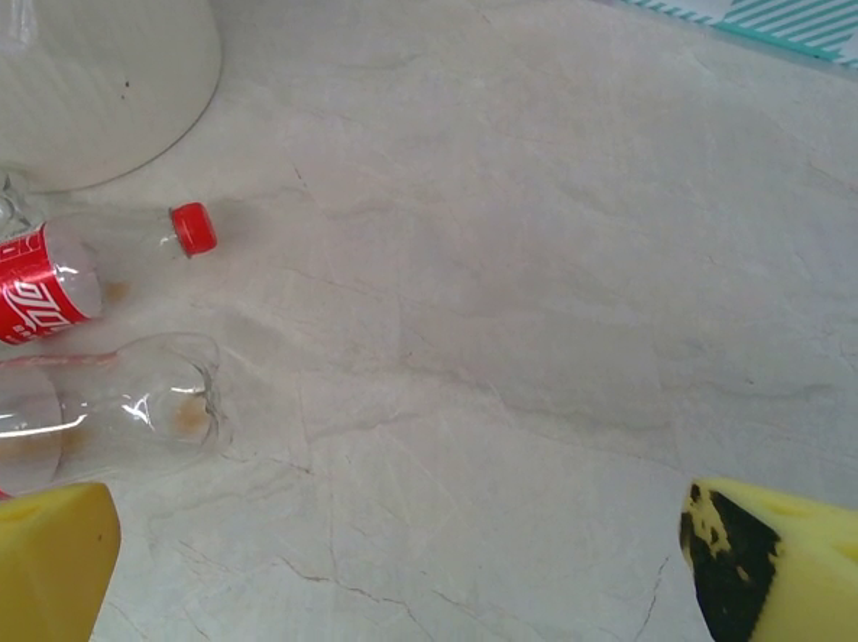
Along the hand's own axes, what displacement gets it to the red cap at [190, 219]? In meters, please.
Left 0.118 metres, down 0.033 metres, forward 0.249 metres.

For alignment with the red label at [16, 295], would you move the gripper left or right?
Left.

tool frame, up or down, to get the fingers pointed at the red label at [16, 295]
Down.

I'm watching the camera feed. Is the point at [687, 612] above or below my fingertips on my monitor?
Below.

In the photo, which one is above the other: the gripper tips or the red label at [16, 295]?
The red label at [16, 295].

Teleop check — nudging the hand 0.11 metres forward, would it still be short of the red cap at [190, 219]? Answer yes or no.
Yes.

